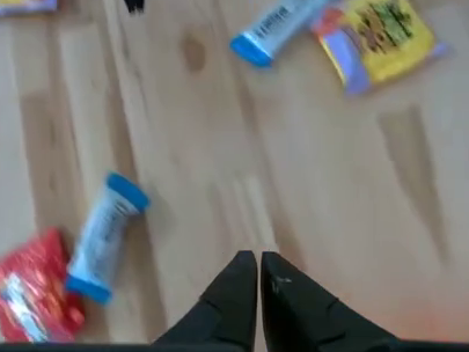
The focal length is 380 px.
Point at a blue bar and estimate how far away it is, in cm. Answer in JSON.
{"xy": [102, 237], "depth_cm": 25.9}
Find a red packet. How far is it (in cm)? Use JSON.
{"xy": [27, 290], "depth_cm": 27.2}
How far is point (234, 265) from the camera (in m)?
0.09
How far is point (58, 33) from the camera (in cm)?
31.9
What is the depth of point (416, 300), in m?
0.25
